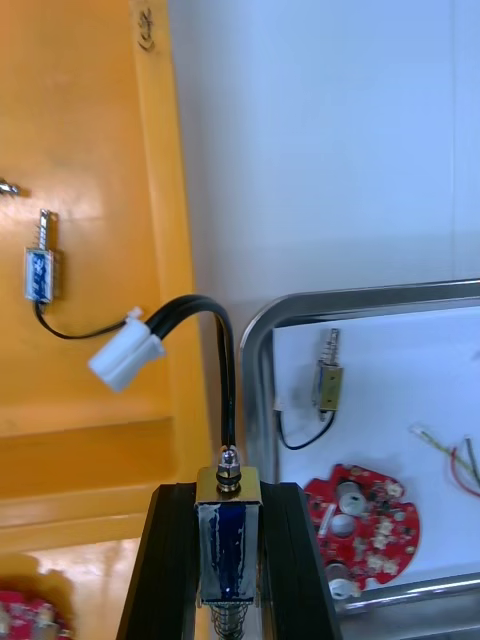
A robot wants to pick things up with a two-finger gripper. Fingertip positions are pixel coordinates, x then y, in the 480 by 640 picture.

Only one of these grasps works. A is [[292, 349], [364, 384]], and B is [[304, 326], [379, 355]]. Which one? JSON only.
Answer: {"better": "A", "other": "slips"}

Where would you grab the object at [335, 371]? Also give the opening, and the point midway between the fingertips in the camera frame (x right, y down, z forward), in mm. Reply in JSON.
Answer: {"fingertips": [[301, 362], [352, 369]], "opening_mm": 36, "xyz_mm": [64, 37, 261]}

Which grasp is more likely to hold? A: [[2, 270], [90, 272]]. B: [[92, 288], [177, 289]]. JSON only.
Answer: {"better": "A", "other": "misses"}

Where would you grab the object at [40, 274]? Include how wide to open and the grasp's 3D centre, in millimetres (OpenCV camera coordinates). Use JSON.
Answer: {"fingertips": [[14, 271], [77, 273]], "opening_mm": 37, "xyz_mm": [-112, -23, 237]}

